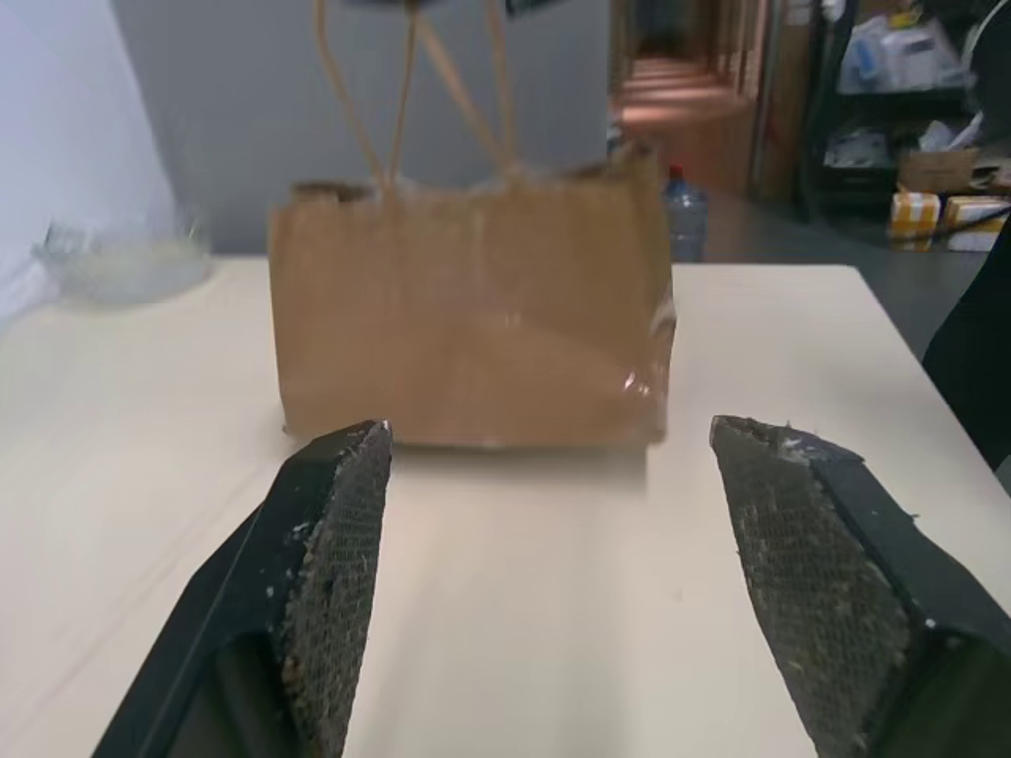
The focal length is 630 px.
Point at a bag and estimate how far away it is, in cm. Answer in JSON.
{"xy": [476, 316], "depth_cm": 30.4}
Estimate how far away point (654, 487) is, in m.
0.320
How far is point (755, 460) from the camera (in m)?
0.087
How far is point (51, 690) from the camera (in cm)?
23.9
